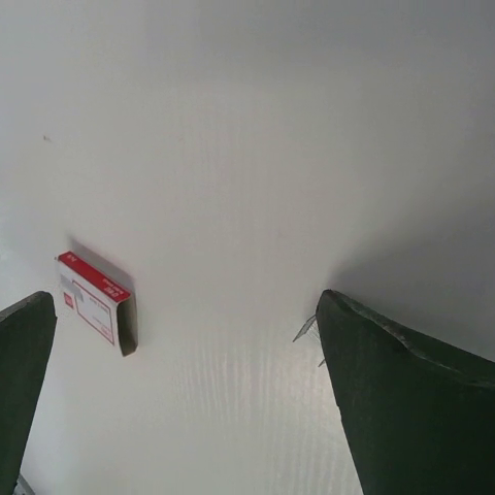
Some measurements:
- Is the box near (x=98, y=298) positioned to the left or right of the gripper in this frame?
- My answer: left.
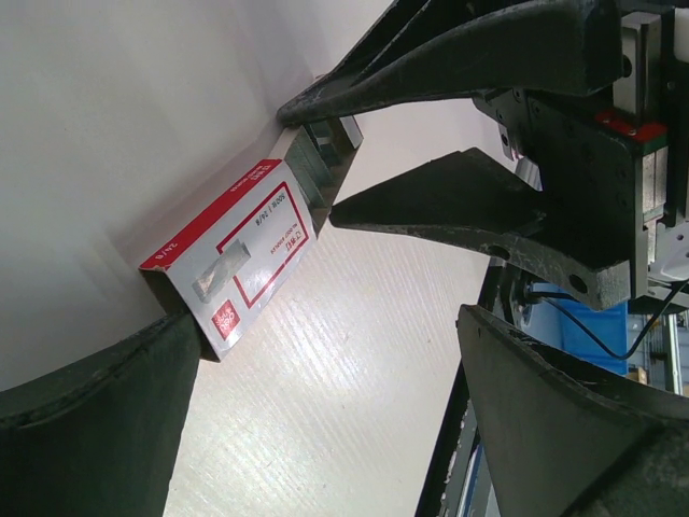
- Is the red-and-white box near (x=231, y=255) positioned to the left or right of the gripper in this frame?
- My answer: left.
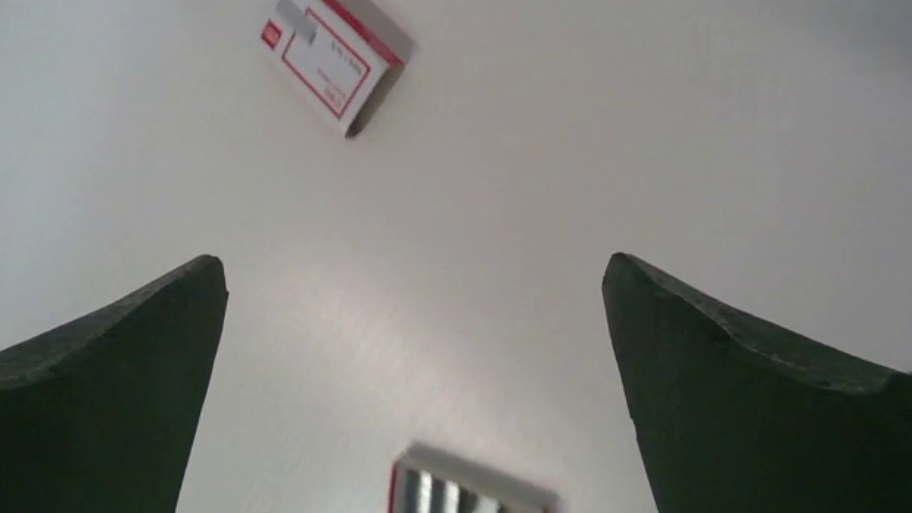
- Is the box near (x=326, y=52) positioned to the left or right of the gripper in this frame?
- My answer: left.
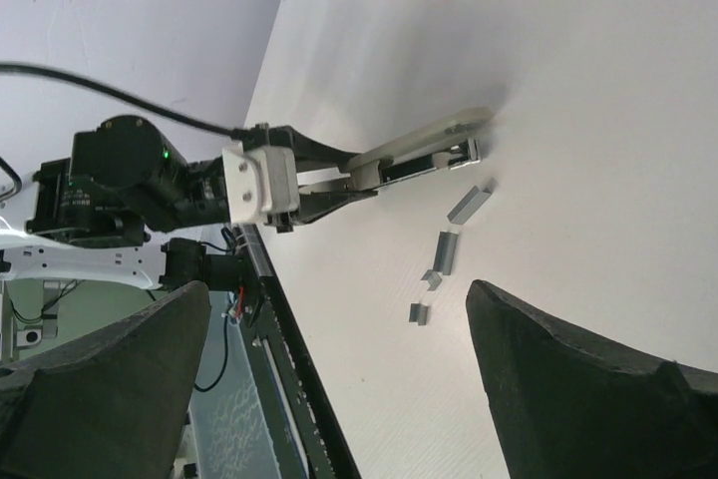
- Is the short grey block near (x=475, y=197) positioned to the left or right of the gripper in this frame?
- My answer: right.
